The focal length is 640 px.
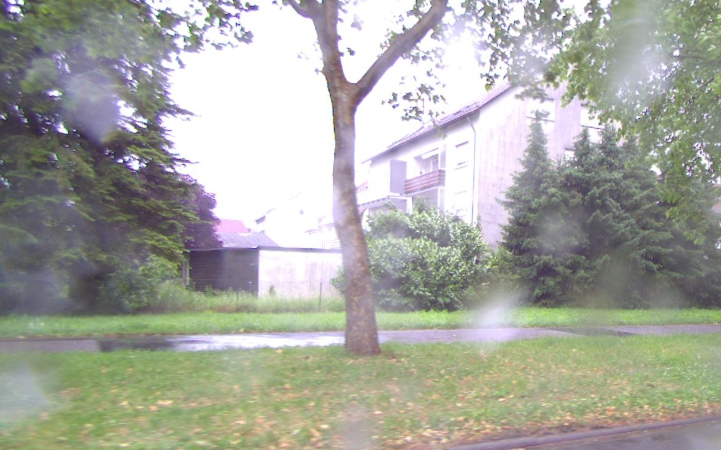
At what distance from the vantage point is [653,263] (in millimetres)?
31137

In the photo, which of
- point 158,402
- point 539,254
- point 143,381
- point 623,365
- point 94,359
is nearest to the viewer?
point 158,402

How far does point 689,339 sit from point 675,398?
623 cm

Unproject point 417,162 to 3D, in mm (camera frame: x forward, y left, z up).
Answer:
(45253, -4085, 4178)

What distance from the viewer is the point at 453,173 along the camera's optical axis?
38054mm

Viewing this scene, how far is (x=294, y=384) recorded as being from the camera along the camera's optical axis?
767cm

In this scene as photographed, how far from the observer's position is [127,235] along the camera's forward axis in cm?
2071

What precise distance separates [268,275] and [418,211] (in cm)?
716

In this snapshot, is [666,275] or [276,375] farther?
[666,275]

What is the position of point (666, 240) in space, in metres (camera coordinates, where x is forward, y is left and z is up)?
(33.19, -16.78, -0.72)

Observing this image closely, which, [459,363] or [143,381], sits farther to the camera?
[459,363]

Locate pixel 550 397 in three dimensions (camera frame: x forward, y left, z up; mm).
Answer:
(7097, -2208, -1918)

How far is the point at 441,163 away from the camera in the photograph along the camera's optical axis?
39439mm

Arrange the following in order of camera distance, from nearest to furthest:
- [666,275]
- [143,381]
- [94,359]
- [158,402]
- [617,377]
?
1. [158,402]
2. [143,381]
3. [617,377]
4. [94,359]
5. [666,275]

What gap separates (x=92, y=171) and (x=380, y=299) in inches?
424

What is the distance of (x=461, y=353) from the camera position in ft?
32.6

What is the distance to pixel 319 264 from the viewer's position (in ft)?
97.3

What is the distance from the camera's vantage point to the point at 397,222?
28150mm

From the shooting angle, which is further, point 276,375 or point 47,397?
point 276,375

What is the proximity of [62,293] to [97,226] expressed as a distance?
4930mm

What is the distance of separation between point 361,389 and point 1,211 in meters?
15.7

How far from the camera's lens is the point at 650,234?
32177 millimetres

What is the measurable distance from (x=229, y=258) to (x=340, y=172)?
19662mm
